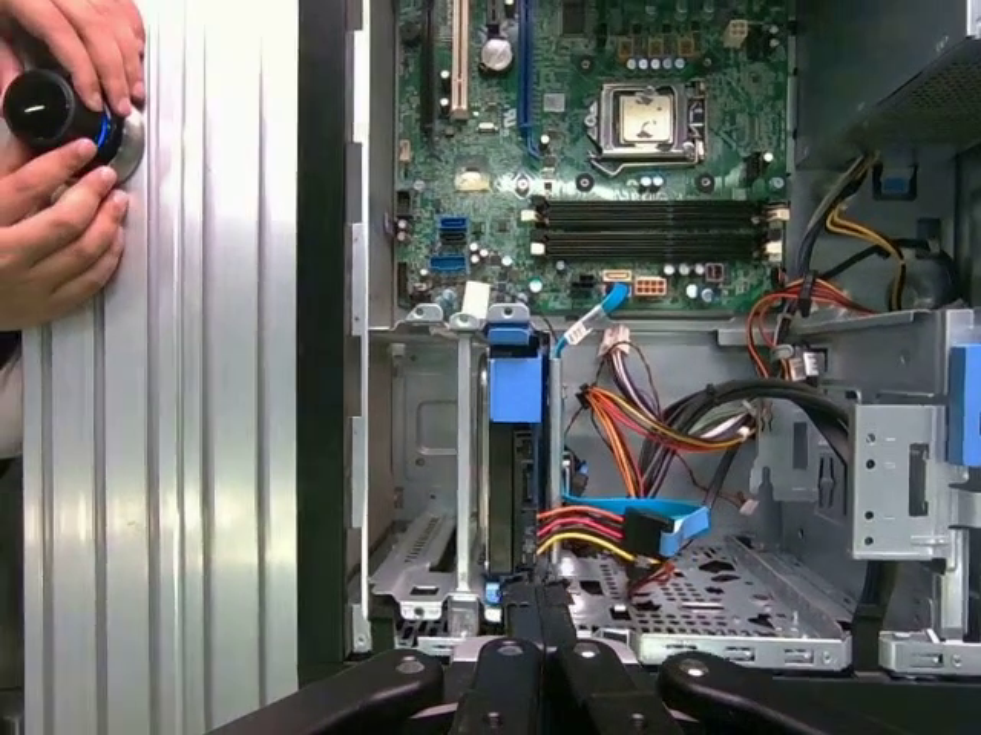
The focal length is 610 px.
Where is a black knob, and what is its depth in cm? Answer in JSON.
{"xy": [46, 114], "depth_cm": 37.8}
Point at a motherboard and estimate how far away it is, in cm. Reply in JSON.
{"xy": [590, 146], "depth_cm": 38.7}
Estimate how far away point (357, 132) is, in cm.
24.2
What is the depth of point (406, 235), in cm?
39.2
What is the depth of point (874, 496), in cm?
23.7
